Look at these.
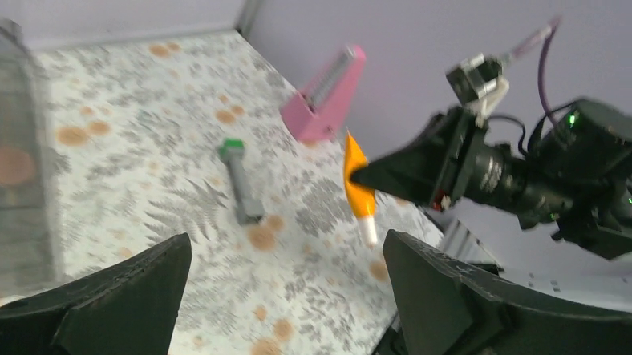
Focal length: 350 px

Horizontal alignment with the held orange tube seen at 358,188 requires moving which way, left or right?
Right

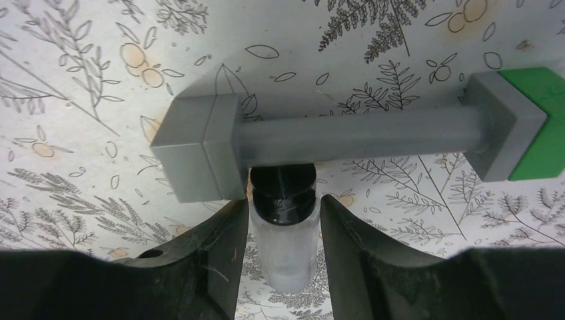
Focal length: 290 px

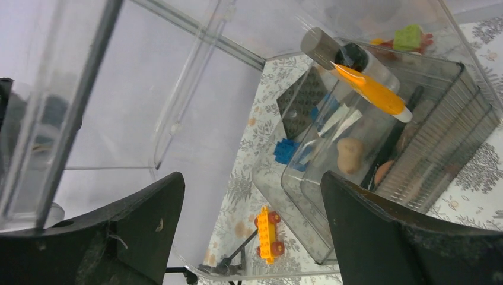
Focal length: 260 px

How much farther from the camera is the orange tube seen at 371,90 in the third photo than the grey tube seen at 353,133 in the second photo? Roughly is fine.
0.13 meters

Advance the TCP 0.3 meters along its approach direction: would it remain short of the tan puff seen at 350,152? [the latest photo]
No

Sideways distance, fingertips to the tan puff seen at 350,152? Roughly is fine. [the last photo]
Right 0.14 meters

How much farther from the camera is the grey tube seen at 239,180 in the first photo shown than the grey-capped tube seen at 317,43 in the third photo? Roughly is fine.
0.28 meters

